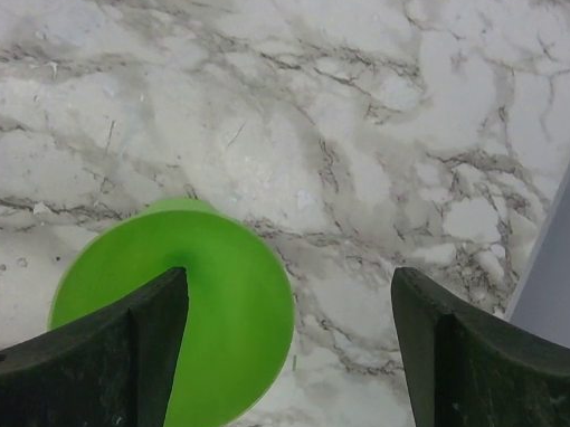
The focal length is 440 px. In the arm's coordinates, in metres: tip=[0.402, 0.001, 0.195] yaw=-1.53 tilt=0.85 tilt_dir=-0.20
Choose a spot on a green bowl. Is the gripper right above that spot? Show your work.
Green bowl: pixel (239, 321)
Where the gripper would land: (282, 268)
Gap right in the image ≈ -0.015 m
Gap up in the image ≈ -0.020 m
Image right, in the arm's axes = (cos(yaw), sin(yaw)) = (cos(-1.53), sin(-1.53)) = (0.041, -0.999)
Image up, in the arm's axes = (-sin(yaw), cos(yaw)) = (0.999, 0.041)
Move = gap right * image right + gap up * image up = -0.015 * (0.041, -0.999) + (-0.020) * (0.999, 0.041) = (-0.021, 0.014) m
Goal = tip + move = (0.402, 0.001) + (-0.021, 0.014) = (0.381, 0.015) m
Length of the move = sqrt((-0.021)^2 + 0.014^2) = 0.025 m
Lined up (within 0.02 m)? 0.025 >= 0.02, so no
